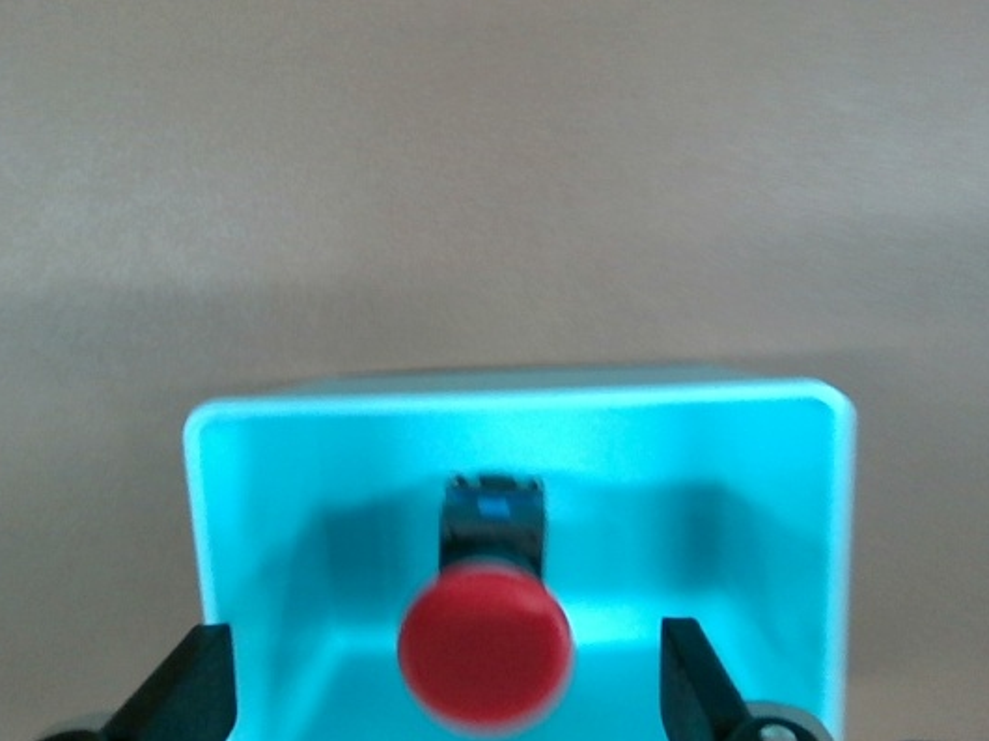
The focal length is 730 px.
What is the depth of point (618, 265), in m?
0.217
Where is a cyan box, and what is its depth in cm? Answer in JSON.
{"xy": [250, 527], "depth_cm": 18.2}
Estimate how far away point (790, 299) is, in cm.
21.8
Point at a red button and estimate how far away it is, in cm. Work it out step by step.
Pixel: (486, 654)
Endpoints: (413, 603), (558, 603)
Apparent size = 558 - 413 = 145 px
Real size ≈ 3.1 cm
Distance from the camera = focal length × real size / apparent size = 730 × 3.1 / 145 = 15.6 cm
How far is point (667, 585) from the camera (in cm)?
23.1
